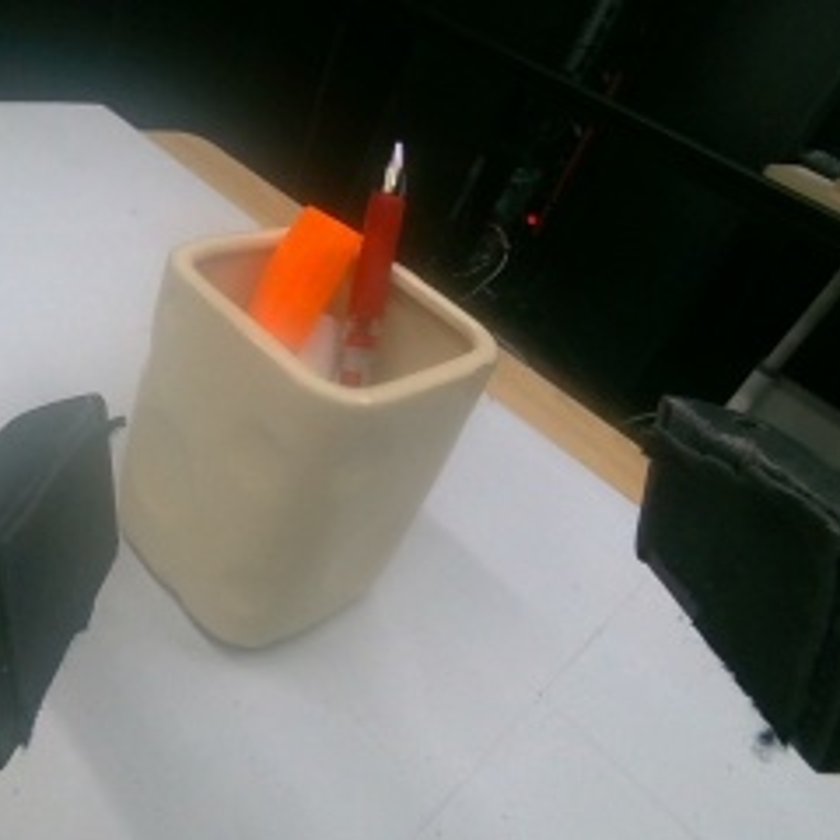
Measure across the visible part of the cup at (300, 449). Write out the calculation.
Actual size ~ 9.5 cm
Endpoints: (146, 364), (415, 513)
Size in pixels = sqrt((415 - 146)**2 + (513 - 364)**2) = 308 px
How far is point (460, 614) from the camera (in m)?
0.288
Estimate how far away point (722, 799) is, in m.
0.258
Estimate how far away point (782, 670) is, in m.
0.076
